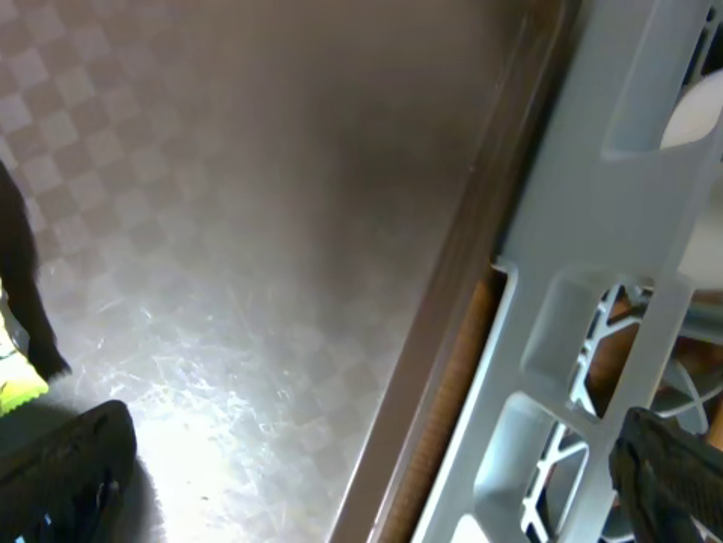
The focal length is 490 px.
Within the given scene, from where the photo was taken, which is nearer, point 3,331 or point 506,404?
point 506,404

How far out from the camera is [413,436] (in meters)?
0.192

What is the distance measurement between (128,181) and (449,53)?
0.137 meters

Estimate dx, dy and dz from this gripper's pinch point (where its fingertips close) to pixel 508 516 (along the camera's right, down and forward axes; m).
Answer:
(0.040, 0.035, 0.043)

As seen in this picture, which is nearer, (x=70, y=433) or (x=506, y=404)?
(x=70, y=433)

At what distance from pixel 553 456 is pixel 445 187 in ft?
0.353

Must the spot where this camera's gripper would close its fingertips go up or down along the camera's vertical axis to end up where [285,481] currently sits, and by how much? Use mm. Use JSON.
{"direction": "down", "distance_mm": 51}

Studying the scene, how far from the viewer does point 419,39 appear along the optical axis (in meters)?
0.196

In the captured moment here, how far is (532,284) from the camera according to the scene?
0.155 m

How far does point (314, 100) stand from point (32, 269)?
4.96 inches

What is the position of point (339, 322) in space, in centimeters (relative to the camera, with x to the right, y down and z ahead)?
(-0.9, 2.0, 19.7)

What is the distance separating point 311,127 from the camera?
0.636 feet

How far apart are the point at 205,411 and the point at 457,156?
144mm

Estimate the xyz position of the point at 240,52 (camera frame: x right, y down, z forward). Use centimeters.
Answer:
(-4.7, -8.6, 19.0)

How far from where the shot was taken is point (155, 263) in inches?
7.51

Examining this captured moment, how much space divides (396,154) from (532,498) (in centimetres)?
13.1

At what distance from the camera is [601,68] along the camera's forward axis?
16.1cm

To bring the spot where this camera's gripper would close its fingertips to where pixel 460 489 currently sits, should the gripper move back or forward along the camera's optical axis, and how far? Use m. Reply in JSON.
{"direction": "forward", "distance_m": 0.058}

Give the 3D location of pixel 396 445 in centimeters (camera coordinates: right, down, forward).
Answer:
(1.4, 6.9, 19.4)

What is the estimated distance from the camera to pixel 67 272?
0.188 meters

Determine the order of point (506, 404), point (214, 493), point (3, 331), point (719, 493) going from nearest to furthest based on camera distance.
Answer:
point (719, 493)
point (506, 404)
point (3, 331)
point (214, 493)

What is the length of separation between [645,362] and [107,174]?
0.188m

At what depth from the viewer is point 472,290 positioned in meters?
0.192

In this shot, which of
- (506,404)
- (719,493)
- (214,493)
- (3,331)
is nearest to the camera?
(719,493)

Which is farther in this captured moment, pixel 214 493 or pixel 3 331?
pixel 214 493

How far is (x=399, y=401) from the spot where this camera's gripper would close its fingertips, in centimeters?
10.5

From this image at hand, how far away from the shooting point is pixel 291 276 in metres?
0.195
